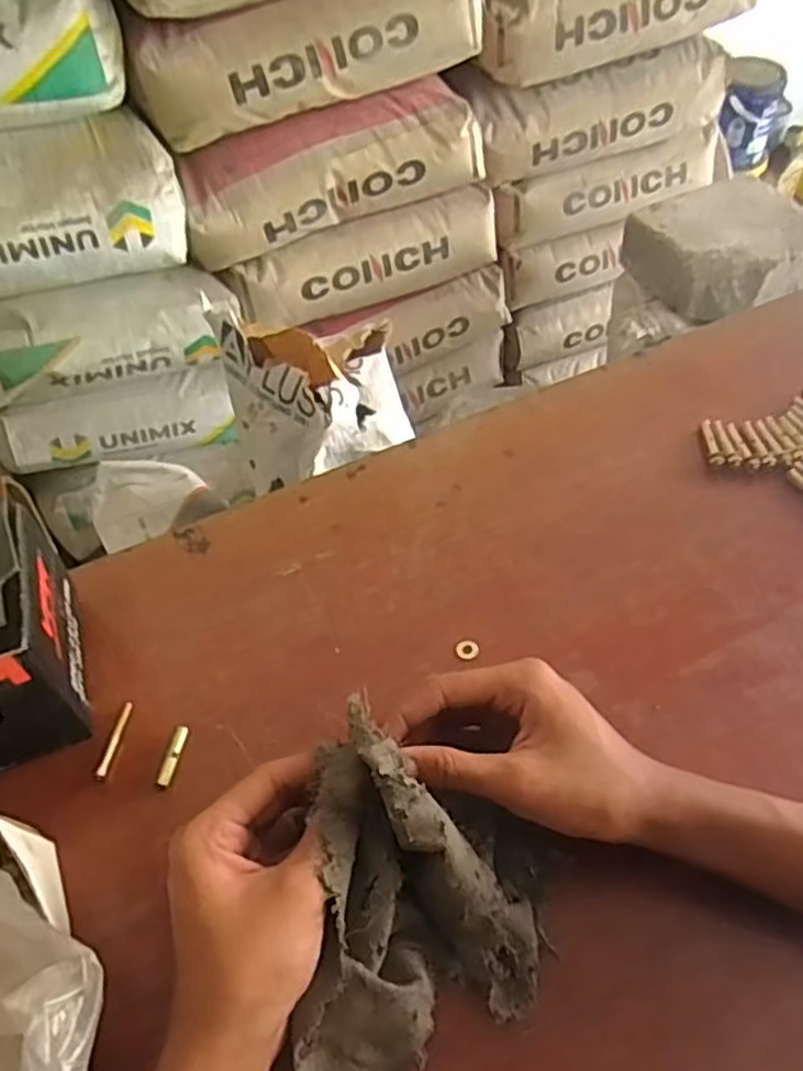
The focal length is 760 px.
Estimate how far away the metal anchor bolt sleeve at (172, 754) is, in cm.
43.7
